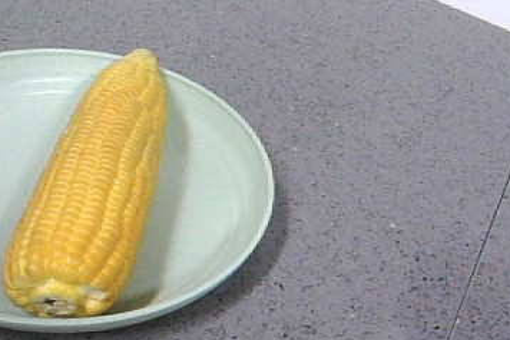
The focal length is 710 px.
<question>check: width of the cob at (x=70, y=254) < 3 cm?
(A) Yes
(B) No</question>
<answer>B</answer>
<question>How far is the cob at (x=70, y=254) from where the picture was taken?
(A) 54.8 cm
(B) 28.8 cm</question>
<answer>B</answer>
